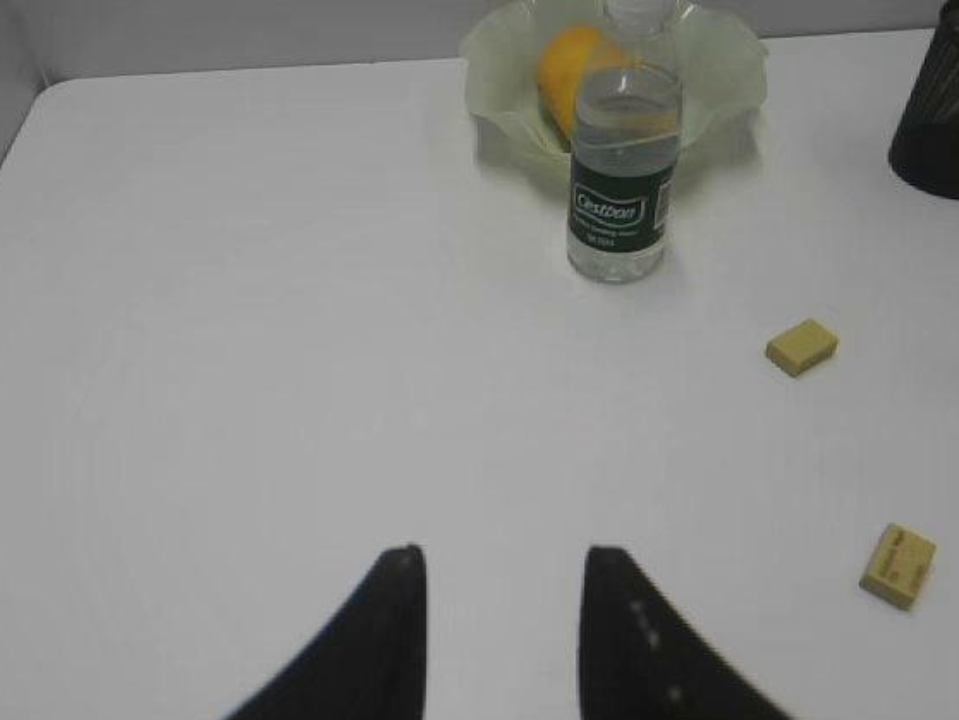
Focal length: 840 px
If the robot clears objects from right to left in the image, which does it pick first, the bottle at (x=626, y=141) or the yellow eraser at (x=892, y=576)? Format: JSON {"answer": "the yellow eraser"}
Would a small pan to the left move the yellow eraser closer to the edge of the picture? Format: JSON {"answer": "yes"}
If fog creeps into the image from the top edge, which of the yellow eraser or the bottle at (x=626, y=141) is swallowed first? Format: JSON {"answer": "the bottle"}
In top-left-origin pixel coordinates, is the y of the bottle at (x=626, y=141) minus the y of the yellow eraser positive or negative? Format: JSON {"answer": "negative"}
